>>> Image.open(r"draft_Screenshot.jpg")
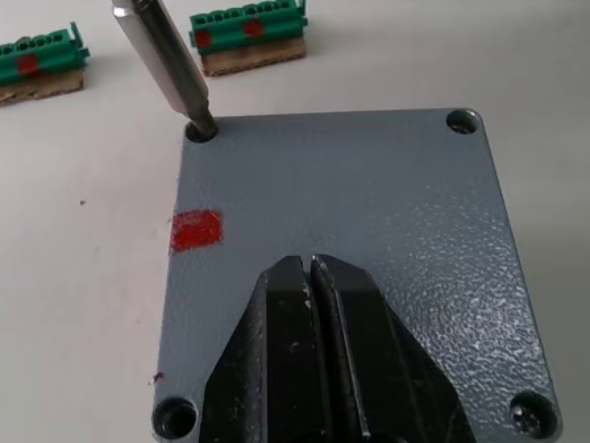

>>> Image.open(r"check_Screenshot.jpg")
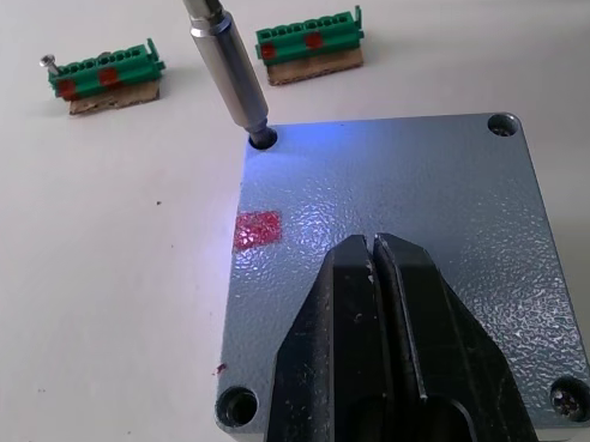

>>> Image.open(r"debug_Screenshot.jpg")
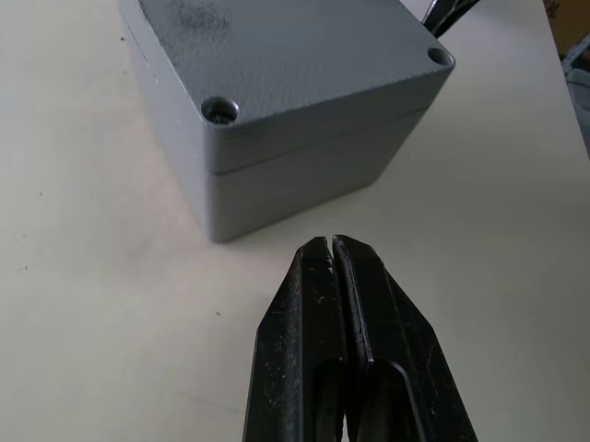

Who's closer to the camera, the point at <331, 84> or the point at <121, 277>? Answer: Closer: the point at <331, 84>
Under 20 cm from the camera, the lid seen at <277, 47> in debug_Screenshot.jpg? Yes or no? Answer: Yes
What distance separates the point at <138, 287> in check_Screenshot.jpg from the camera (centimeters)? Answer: The point at <138, 287> in check_Screenshot.jpg sits about 17.3 cm away.
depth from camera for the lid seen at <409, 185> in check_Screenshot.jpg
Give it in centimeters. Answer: Estimated at 11.3 cm.
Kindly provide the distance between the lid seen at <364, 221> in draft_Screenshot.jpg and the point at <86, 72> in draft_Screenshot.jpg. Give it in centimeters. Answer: Best guess: 16.4 cm.
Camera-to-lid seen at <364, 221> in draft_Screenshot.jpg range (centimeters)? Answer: Approximately 11.1 cm.
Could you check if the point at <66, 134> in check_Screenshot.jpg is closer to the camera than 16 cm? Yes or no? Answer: No
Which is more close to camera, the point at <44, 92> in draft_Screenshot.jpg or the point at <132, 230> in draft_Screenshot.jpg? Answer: The point at <132, 230> in draft_Screenshot.jpg is closer.
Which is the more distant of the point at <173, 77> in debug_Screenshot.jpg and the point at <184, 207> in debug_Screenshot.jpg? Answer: The point at <184, 207> in debug_Screenshot.jpg is further.
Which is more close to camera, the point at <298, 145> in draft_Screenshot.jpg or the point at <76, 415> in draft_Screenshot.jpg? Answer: The point at <298, 145> in draft_Screenshot.jpg, by the look of it.
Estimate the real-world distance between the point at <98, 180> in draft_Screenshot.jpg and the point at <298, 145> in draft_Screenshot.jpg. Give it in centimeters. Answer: Somewhere around 10.1 cm.
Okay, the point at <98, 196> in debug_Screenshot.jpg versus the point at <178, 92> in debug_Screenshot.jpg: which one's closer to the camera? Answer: The point at <178, 92> in debug_Screenshot.jpg is closer to the camera.
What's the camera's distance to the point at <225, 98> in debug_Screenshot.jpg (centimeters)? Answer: About 8.2 cm.
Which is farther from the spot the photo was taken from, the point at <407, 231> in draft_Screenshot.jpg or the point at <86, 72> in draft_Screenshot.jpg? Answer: I'd go with the point at <86, 72> in draft_Screenshot.jpg.
